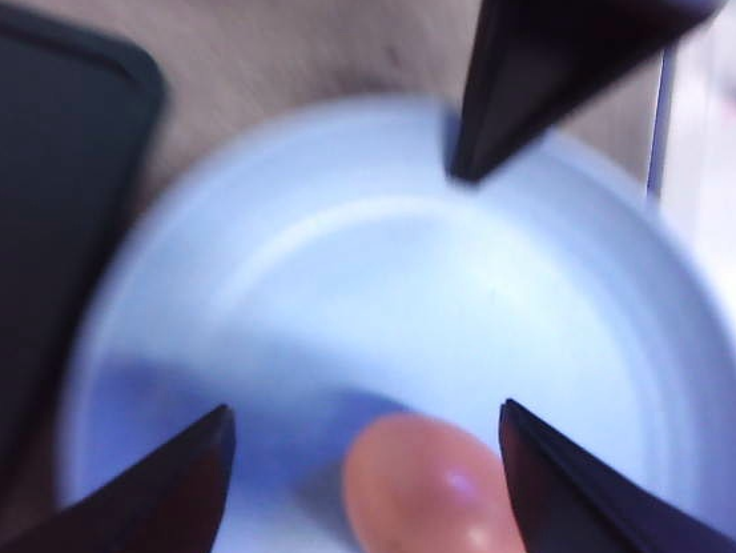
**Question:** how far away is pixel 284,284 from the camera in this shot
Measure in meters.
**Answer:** About 0.224 m.

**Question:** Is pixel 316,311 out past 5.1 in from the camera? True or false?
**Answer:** True.

